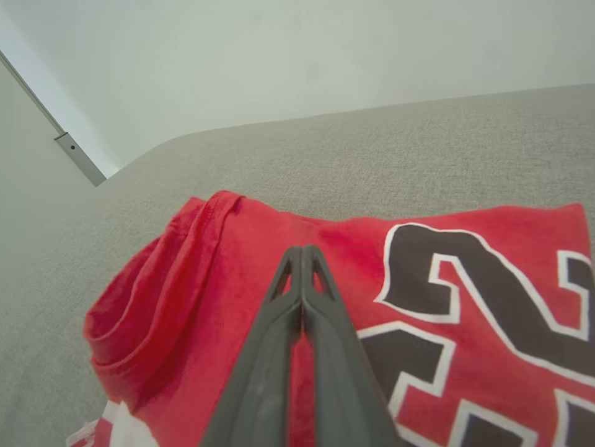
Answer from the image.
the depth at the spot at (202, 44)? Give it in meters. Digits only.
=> 0.646
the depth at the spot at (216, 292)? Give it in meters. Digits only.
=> 0.162
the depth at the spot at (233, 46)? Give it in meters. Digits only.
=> 0.618
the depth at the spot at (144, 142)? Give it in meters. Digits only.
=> 0.930
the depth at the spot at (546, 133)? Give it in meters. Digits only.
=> 0.210
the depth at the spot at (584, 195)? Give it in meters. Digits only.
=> 0.155
